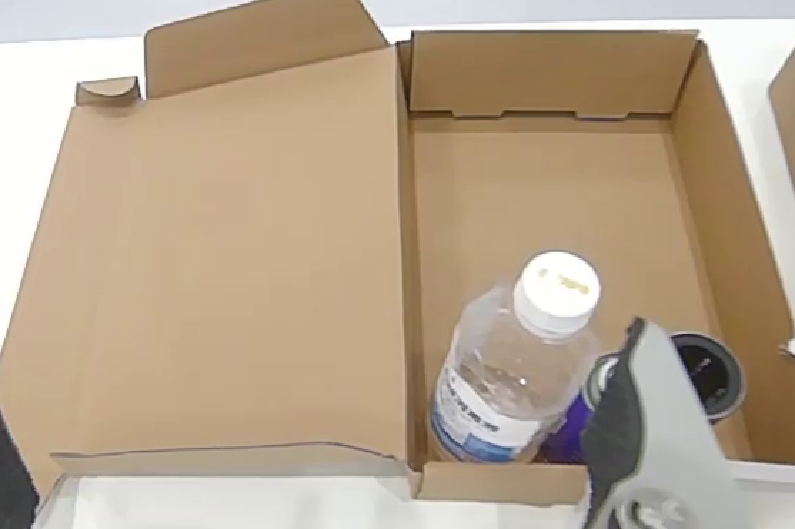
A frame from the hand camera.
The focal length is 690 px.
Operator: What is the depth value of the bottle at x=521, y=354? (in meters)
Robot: Approximately 0.288 meters.
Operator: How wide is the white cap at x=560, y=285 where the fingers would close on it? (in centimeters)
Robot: Approximately 3.0 centimeters.
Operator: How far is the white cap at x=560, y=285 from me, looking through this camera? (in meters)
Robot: Approximately 0.263 meters.
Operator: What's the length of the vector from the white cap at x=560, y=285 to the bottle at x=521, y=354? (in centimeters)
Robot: Approximately 3.8 centimeters.
